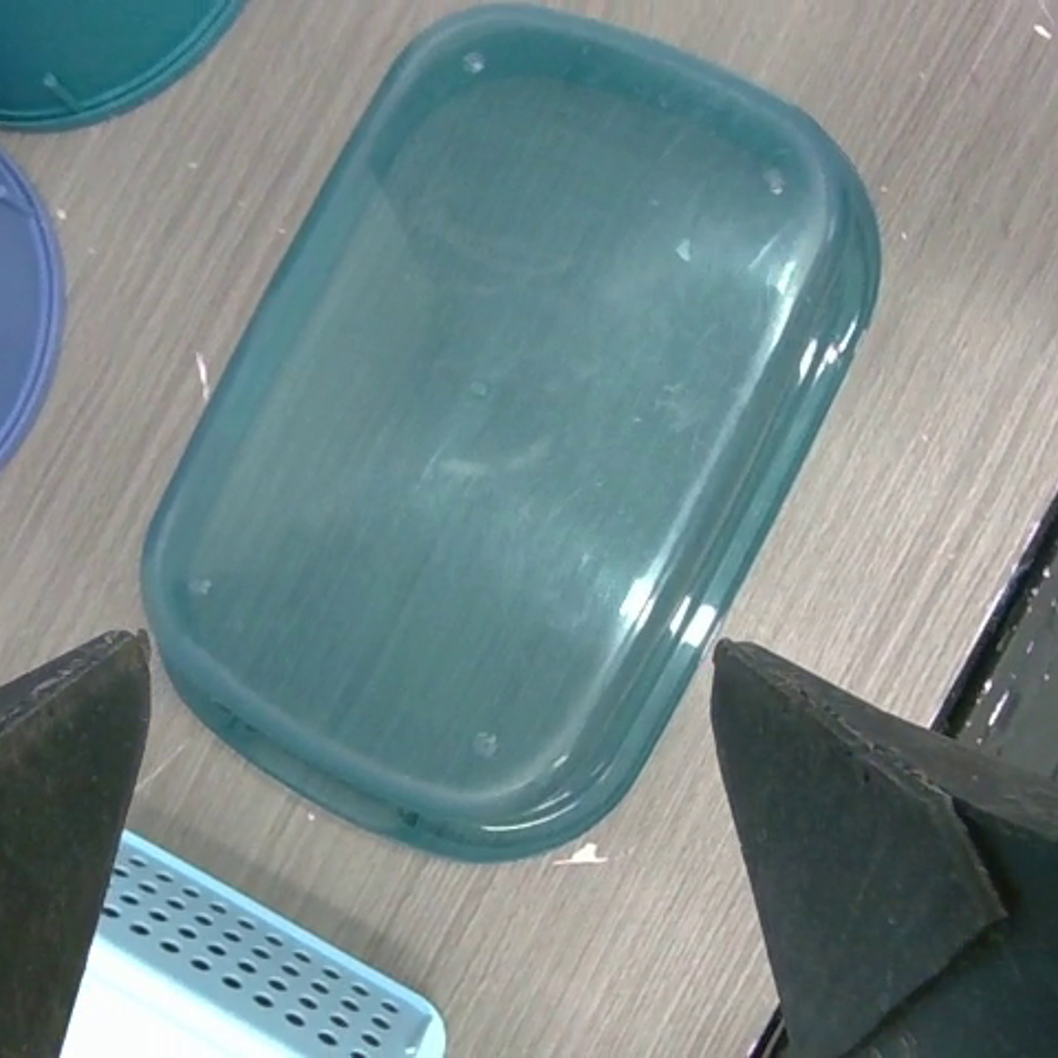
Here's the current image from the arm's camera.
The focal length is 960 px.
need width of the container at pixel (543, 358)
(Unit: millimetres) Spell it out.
Two hundred forty millimetres.
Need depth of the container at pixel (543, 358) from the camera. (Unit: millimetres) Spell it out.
Four hundred three millimetres.
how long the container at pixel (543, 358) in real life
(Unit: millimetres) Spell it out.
Three hundred fifty-six millimetres.
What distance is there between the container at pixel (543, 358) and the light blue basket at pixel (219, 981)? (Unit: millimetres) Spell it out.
Two hundred eighty-six millimetres.
